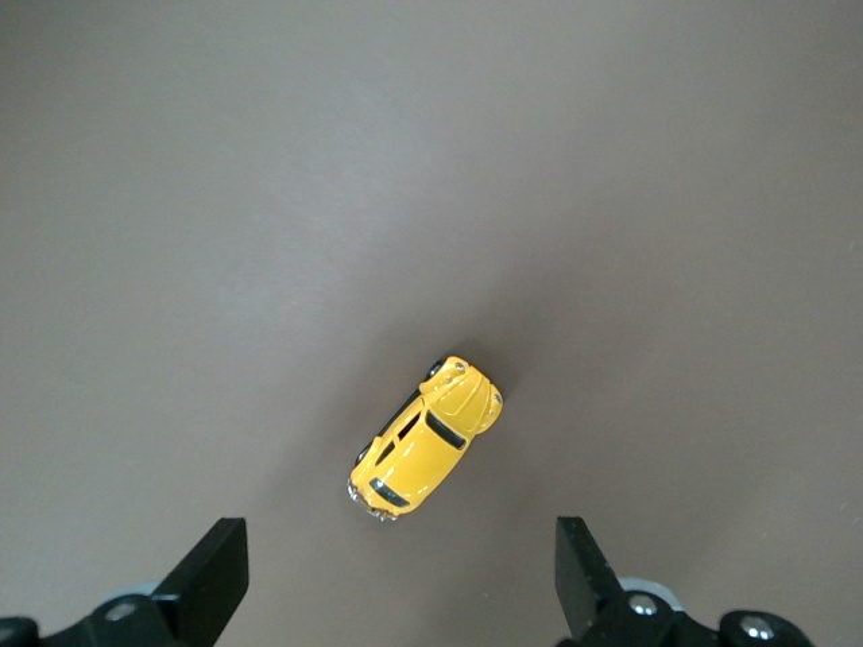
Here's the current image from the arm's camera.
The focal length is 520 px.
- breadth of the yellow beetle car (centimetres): 4.6
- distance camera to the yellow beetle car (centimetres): 29.6
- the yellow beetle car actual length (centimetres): 11.1
